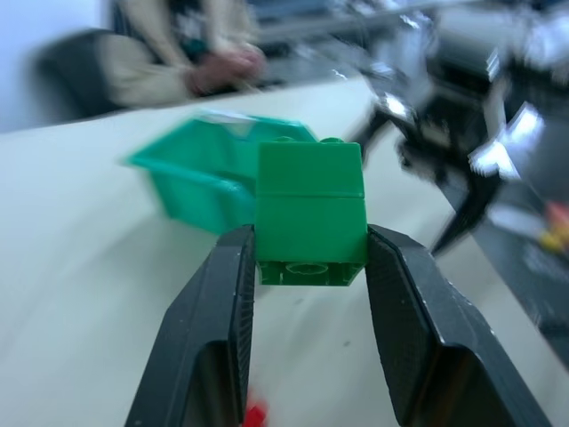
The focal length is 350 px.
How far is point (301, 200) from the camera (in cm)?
10.0
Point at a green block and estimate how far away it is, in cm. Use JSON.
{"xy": [310, 214], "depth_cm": 9.8}
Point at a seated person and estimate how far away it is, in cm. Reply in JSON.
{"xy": [178, 54], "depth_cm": 84.3}
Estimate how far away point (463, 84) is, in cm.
20.4
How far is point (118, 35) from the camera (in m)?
0.837
